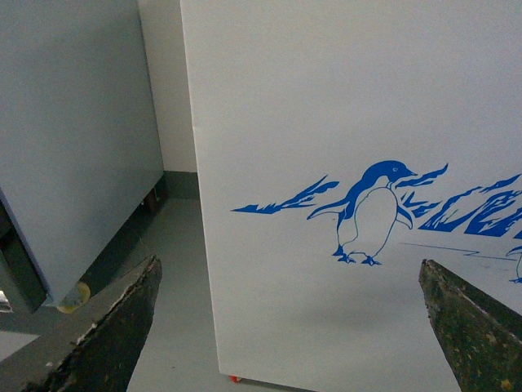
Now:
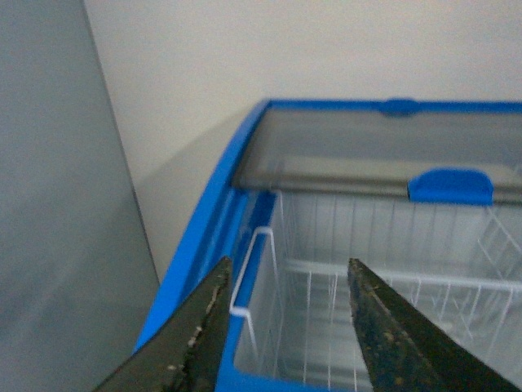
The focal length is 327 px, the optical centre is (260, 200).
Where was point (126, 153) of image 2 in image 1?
[158, 114]
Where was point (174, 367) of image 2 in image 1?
on the gripper
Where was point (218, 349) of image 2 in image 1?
on the gripper
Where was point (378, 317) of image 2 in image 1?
on the gripper
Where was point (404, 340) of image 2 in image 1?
on the gripper
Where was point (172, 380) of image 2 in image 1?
on the gripper
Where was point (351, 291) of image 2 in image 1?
on the gripper
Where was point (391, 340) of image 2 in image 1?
on the gripper
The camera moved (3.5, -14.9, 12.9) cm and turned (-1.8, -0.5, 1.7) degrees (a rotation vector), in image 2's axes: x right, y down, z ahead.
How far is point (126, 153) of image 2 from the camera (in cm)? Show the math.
Match in image 1: (158, 114)
Lens distortion: small
With the camera's turn undone = (158, 114) rotated by (1.8, 0.5, -1.7) degrees = (158, 106)
Disparity in y = 106 - 153 = -47 px
Pixels from centre = 106 - 200 = -94 px
Depth = (focal length * move down - pixels from centre * move ahead) / disparity = (327 * (-14.9) - (-94) * 12.9) / (-47) = (-4872.3 - (-1212.6)) / (-47) = -3659.7 / (-47) = 77.9 cm
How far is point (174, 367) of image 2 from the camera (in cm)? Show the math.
Match in image 1: it moves with the camera, so can't triangulate
Depth by eye: about 5.7 cm
